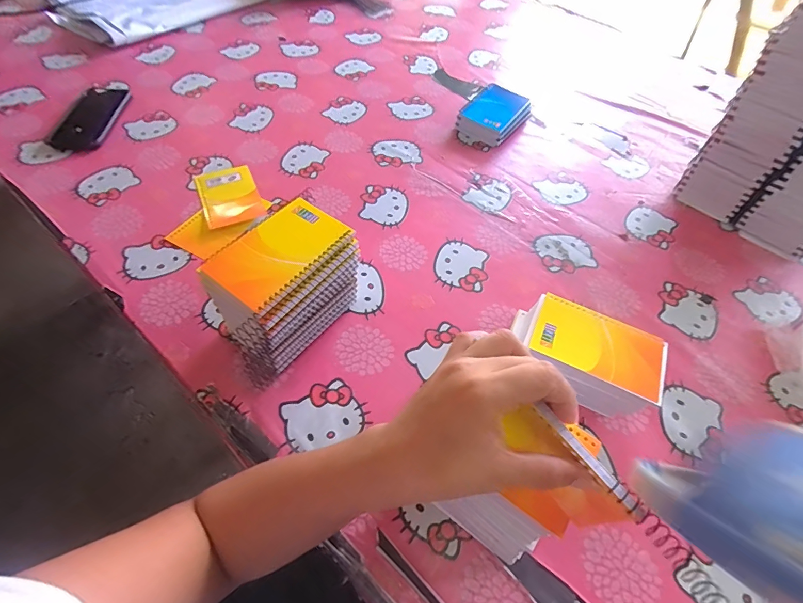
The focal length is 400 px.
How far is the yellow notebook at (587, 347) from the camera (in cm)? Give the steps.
Edges: (525, 338), (662, 393)
True size ≈ 15.5 cm
Size in pixels = √((662 - 525)² + (393 - 338)²) = 148 px
Distance from the camera = focal length × true size / size in pixels = 400 × 15.5 / 148 = 41.9 cm
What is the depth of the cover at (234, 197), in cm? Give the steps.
Edges: (201, 205), (257, 188)
True size ≈ 8.6 cm
Size in pixels = √((257 - 201)² + (205 - 188)²) = 59 px
Distance from the camera = focal length × true size / size in pixels = 400 × 8.6 / 59 = 58.3 cm
